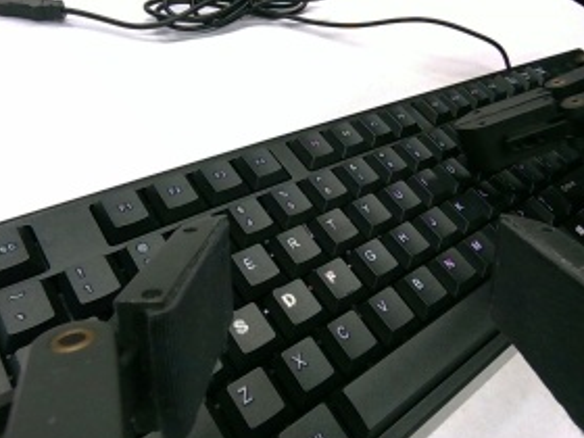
<question>The surface at [40, 149] and the surface at [157, 51]: how much farther off is the second one (millimeters)?</question>
<answer>61 millimeters</answer>
<question>nearer the camera? the surface at [286, 140] or the surface at [288, 297]</question>
<answer>the surface at [288, 297]</answer>
<question>Estimate depth: the surface at [391, 155]. Measure in millimeters.</question>
<answer>206 millimeters</answer>
<question>Tell me the distance from the viewpoint to the surface at [343, 19]. Measure in millimeters.</question>
<answer>329 millimeters</answer>
